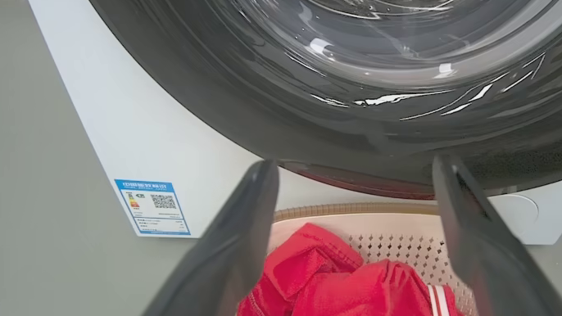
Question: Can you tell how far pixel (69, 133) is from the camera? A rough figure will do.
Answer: Around 690mm.

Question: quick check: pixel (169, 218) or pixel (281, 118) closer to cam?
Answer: Pretty sure it's pixel (281, 118).

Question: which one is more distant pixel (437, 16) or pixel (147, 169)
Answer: The farther one is pixel (147, 169).

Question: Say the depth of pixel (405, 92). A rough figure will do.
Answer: I'd say 326mm.

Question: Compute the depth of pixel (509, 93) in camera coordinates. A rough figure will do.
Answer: Looks like 299mm.

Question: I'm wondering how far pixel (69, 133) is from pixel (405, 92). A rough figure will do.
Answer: Somewhere around 558mm.

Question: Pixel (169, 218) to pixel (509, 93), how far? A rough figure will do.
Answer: Straight line: 406mm.

